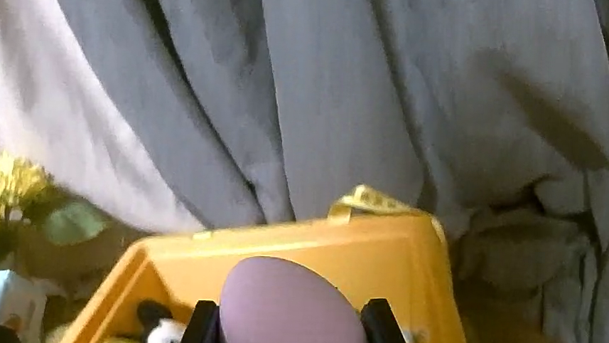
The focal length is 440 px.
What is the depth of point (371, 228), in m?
0.389
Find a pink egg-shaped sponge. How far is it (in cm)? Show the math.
Location: (293, 336)
Opposite edges: (222, 341), (359, 318)
Span in pixels = √((359 − 222)² + (341 − 318)²) = 139 px
Physical span ≈ 3.4 cm
Depth = focal length × physical span / span in pixels = 440 × 3.4 / 139 = 10.8 cm
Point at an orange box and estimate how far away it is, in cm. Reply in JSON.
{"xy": [396, 259], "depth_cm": 39.5}
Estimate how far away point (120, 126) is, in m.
0.545
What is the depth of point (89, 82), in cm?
51.4
